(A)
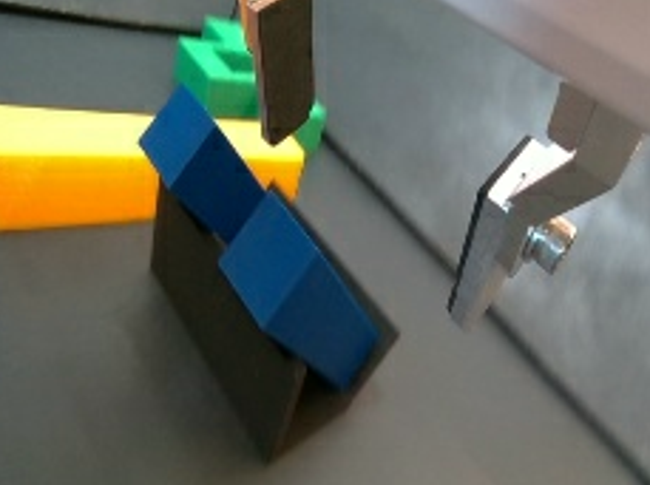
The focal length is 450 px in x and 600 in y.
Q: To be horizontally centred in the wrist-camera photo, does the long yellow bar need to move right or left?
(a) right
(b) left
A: (a) right
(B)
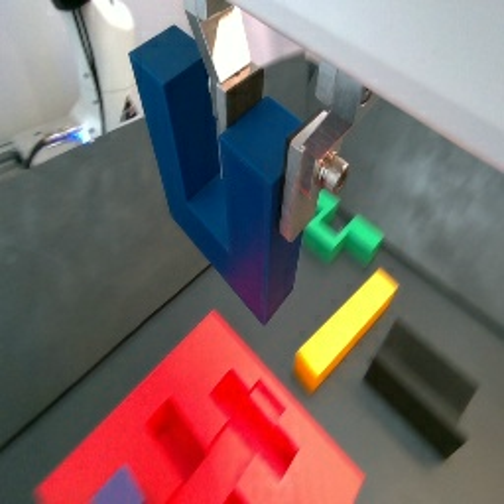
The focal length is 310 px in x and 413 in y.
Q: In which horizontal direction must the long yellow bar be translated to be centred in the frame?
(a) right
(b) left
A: (b) left
